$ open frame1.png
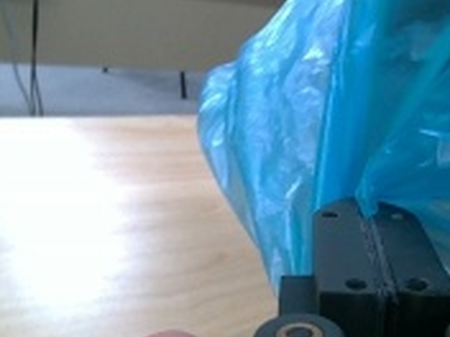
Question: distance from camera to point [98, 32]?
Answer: approximately 1.66 meters

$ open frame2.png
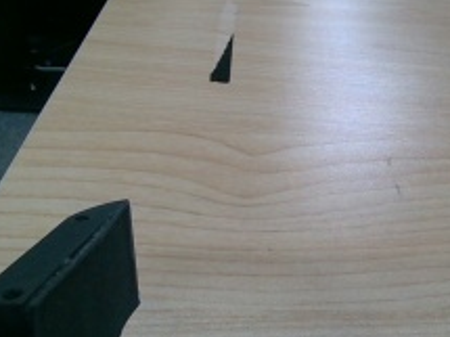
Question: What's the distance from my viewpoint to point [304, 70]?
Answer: approximately 0.24 meters

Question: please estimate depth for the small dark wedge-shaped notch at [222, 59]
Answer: approximately 0.25 meters

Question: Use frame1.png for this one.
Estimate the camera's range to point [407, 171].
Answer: approximately 0.12 meters

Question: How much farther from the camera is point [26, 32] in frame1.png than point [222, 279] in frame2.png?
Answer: 1.43 meters

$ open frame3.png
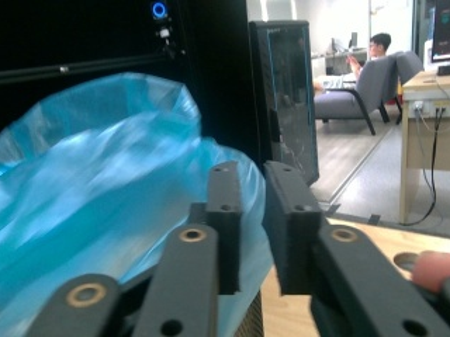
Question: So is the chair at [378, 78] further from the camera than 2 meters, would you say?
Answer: yes

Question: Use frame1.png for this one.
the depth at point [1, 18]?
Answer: approximately 1.56 meters

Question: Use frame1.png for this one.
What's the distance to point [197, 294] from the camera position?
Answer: approximately 0.35 meters

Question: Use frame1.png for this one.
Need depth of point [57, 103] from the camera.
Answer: approximately 2.27 meters

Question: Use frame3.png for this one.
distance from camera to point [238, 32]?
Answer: approximately 1.39 meters

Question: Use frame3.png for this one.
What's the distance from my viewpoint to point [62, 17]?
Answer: approximately 1.16 meters

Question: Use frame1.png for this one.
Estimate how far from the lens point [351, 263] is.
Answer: approximately 0.08 meters

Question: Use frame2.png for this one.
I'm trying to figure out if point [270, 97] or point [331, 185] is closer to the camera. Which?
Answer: point [331, 185]

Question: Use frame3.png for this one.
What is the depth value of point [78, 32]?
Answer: approximately 1.20 meters

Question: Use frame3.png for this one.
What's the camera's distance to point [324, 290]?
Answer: approximately 0.07 meters

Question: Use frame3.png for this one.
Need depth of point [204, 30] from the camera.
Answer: approximately 1.46 meters

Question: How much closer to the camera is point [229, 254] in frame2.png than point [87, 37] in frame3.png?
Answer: 1.08 meters

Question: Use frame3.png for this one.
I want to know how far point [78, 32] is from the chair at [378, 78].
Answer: approximately 3.07 meters

